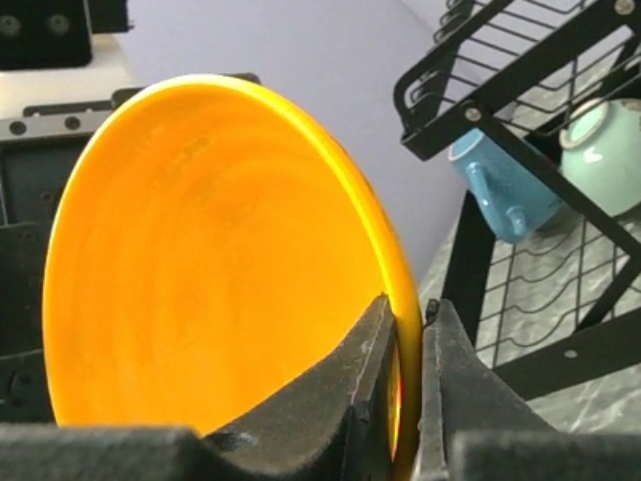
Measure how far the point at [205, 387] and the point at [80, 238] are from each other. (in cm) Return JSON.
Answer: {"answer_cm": 5.4}
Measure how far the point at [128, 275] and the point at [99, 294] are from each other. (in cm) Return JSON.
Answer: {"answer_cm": 0.9}
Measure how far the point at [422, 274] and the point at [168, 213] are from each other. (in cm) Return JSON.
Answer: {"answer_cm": 75.7}
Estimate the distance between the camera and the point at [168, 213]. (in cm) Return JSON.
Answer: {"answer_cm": 20.6}
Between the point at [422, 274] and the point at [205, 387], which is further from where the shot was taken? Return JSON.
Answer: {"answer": "point at [422, 274]"}
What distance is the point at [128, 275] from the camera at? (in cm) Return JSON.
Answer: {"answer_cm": 21.3}
